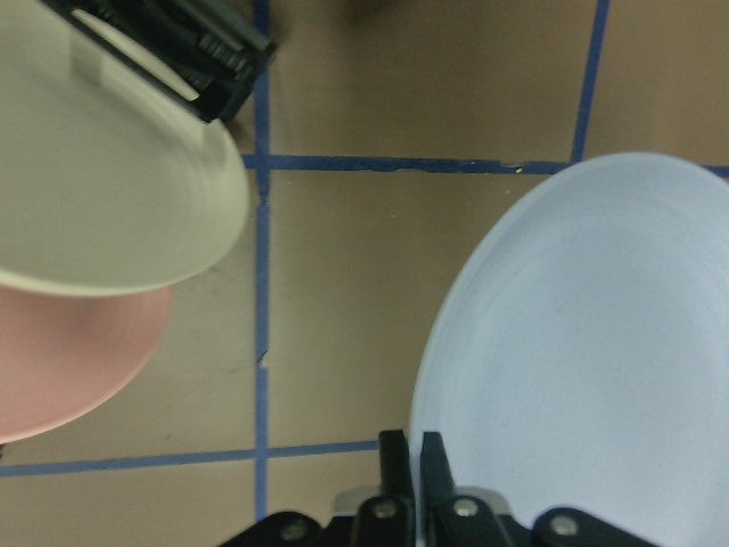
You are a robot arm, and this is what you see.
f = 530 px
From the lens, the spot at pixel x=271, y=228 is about 37.5 cm away.
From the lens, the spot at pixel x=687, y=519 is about 21.9 cm away.
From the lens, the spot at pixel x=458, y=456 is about 18.5 cm away.
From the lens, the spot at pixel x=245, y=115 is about 34.7 cm away.
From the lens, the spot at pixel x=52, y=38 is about 29.1 cm away.
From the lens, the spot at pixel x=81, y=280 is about 20.7 cm away.
